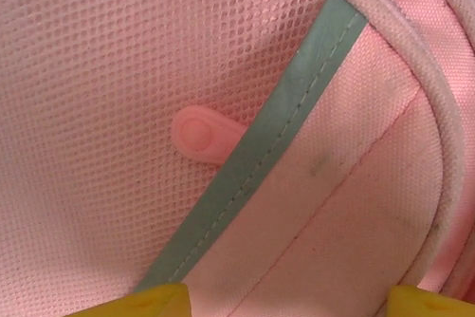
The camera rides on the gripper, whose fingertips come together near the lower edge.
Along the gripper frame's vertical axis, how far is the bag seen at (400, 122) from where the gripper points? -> Up: 38 millimeters
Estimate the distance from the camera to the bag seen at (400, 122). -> 101 millimeters
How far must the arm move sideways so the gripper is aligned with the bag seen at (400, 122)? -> Right: 30 millimeters
